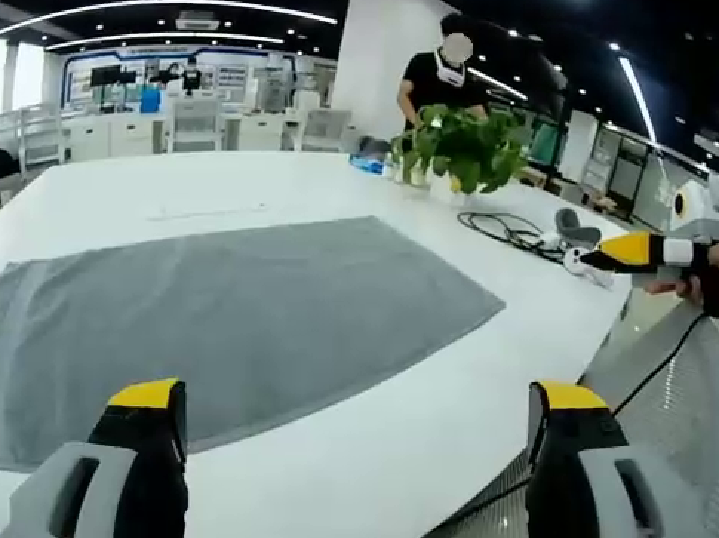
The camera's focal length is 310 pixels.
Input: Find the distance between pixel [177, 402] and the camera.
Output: 9.1 cm
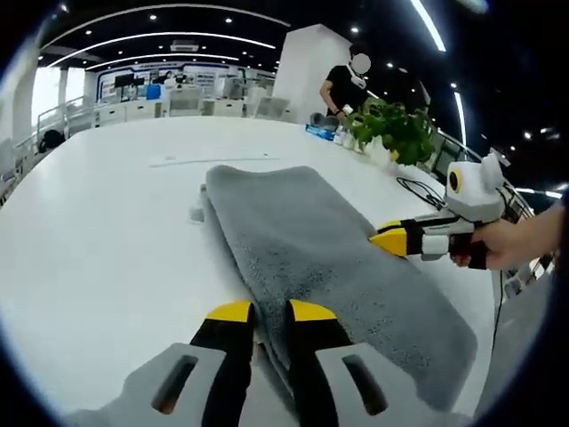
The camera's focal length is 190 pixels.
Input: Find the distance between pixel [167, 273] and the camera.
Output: 12.8 cm
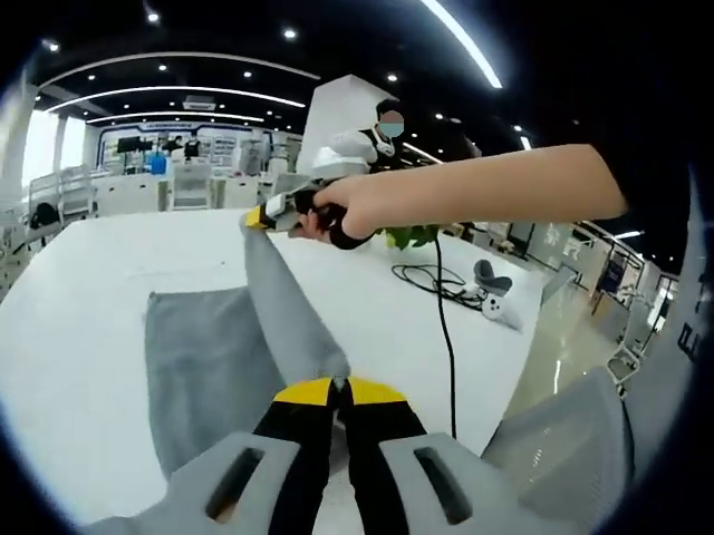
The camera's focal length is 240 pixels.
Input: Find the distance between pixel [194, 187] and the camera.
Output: 213.7 cm
